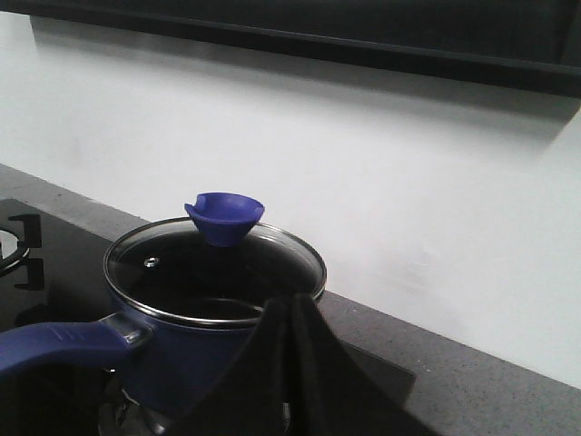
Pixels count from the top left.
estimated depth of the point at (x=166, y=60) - 64.9 centimetres
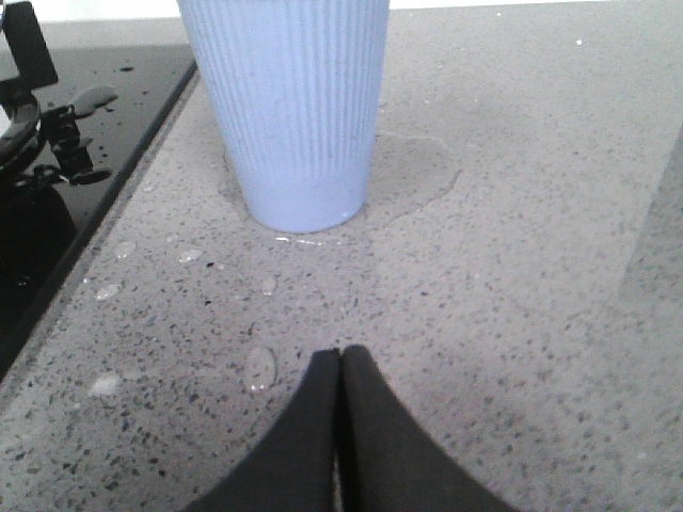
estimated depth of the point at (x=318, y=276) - 21.4 centimetres
